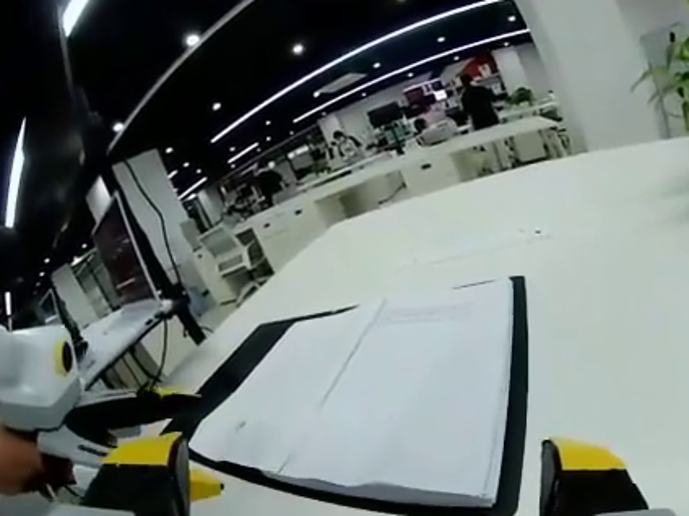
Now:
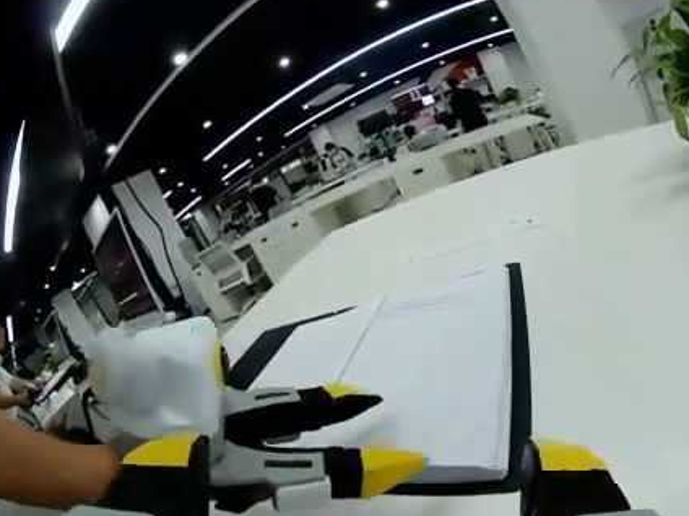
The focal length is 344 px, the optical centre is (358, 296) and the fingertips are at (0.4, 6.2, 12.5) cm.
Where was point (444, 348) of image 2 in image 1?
[442, 360]
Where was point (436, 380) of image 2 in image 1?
[432, 394]
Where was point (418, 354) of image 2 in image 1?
[416, 365]
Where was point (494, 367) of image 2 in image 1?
[492, 384]
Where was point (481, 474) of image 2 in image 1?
[470, 501]
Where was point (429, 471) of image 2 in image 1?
[419, 493]
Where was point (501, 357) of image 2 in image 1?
[499, 374]
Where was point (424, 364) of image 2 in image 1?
[422, 376]
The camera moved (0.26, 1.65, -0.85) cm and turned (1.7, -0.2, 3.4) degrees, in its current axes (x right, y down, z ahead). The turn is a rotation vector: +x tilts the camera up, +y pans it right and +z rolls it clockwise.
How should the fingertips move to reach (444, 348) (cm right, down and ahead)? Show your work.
Same point in image 1: (442, 360)
Lens distortion: too large to triangulate
Estimated depth ≈ 33.0 cm
Right of the camera ≈ 8.5 cm
Down from the camera ≈ 5.1 cm
Offset = (right, down, depth) - fingertips = (8.5, 5.1, 33.0) - (0.4, 6.2, 12.5) = (8.1, -1.1, 20.5) cm
Would the fingertips close on that exact spot? no
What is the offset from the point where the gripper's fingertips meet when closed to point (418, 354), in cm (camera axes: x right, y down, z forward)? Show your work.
Same point in image 1: (416, 365)
Lens distortion: small
With the camera's turn undone = (416, 365) rotated by (-1.7, 0.2, -3.4) degrees = (422, 372)
Shift in y = 372 - 354 = 18 px
Pixels from centre = 372 - 296 = 76 px
Depth = (focal length * move down - pixels from centre * move ahead) / shift = (344 * 1.65 - 76 * (-0.85)) / 18 = (567.6 - (-64.6)) / 18 = 632.2 / 18 = 35.1 cm
Right of the camera = (x - centre x) * depth / focal length = (418 - 358) * 35.1 / 344 = 6.1 cm
Down from the camera = (y - centre y) * depth / focal length = (354 - 296) * 35.1 / 344 = 5.9 cm
Offset = (right, down, depth) - fingertips = (6.1, 5.9, 35.1) - (0.4, 6.2, 12.5) = (5.7, -0.3, 22.6) cm
Would the fingertips close on that exact spot? no
